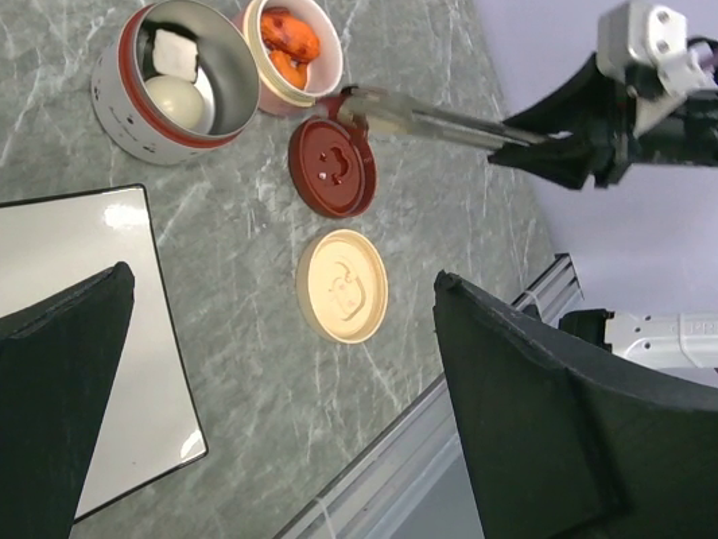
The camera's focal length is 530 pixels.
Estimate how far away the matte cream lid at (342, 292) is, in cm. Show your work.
Real size ≈ 11.7 cm
Edge pixels: (342, 229), (342, 342)
Apparent size = 342 − 229 = 113 px
Depth = focal length × real size ÷ apparent size = 530 × 11.7 ÷ 113 = 54.9 cm
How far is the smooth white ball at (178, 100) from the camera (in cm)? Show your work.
Real size ≈ 4.9 cm
Edge pixels: (155, 77), (201, 122)
Apparent size = √((201 − 155)² + (122 − 77)²) = 64 px
Depth = focal length × real size ÷ apparent size = 530 × 4.9 ÷ 64 = 40.6 cm
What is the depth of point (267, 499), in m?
0.460
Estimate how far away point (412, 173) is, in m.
0.686
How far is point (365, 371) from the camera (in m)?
0.566
